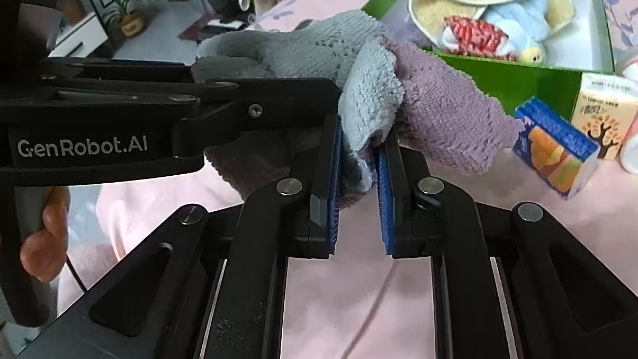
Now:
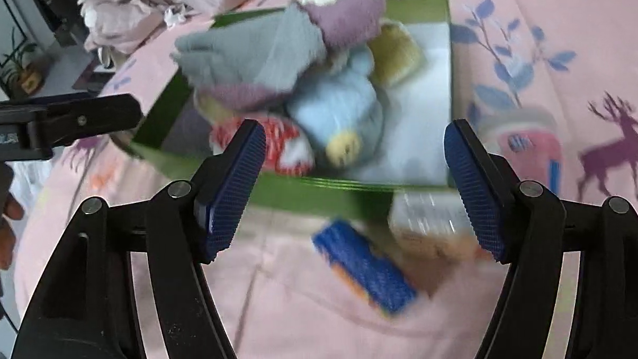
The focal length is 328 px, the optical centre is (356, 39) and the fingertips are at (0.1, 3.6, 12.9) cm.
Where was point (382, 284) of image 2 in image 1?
[572, 140]
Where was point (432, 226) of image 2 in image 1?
[609, 92]
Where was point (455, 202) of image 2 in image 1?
[622, 81]
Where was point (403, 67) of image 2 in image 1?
[562, 21]
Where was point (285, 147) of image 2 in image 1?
[501, 42]
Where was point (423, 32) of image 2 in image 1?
[573, 1]
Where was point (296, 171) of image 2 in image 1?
[507, 59]
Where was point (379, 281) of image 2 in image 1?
[570, 138]
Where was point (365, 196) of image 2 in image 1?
[548, 90]
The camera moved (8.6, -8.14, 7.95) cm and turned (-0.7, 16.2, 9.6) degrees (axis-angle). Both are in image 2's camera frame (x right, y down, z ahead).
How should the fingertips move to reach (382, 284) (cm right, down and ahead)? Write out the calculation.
Match in image 1: (572, 140)
Lens distortion: too large to triangulate
Estimated depth ~ 13.4 cm
Right of the camera ~ 1.3 cm
Down from the camera ~ 12.7 cm
From the fingertips = (right, down, depth) - fingertips = (1.3, 12.7, 13.4) - (0.1, 3.6, 12.9) = (1.2, 9.1, 0.5) cm
Between the fingers? no
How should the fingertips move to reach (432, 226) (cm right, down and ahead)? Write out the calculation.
Match in image 1: (609, 92)
Lens distortion: too large to triangulate
Estimated depth ~ 13.8 cm
Right of the camera ~ 3.7 cm
Down from the camera ~ 9.1 cm
From the fingertips = (right, down, depth) - fingertips = (3.7, 9.1, 13.8) - (0.1, 3.6, 12.9) = (3.6, 5.5, 0.9) cm
Between the fingers? no
